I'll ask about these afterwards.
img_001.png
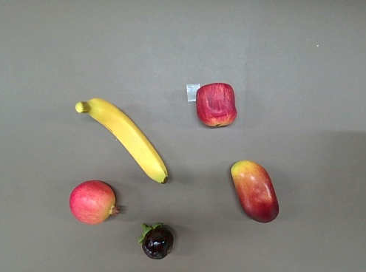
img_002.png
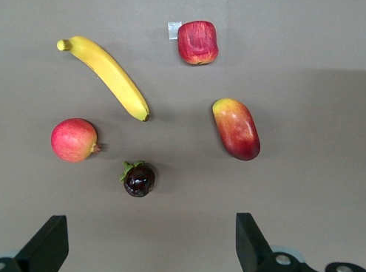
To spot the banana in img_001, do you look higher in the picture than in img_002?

no

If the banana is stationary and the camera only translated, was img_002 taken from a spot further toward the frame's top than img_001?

no

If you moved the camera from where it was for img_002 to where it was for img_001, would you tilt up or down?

up

